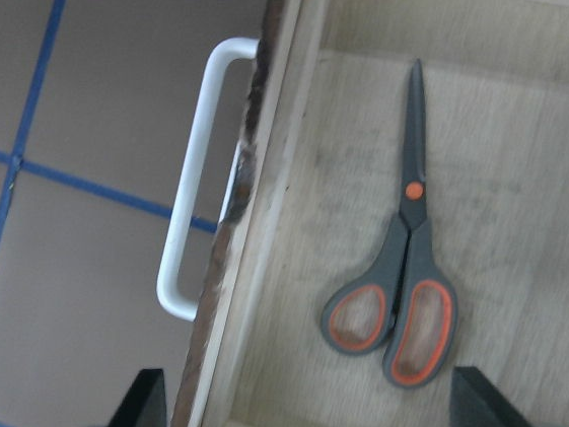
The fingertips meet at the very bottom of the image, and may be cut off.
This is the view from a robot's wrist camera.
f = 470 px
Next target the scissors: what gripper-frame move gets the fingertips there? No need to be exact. 0.07 m to the right, 0.01 m up, 0.12 m forward
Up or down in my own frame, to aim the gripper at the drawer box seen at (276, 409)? Down
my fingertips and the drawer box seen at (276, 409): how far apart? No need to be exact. About 0.15 m
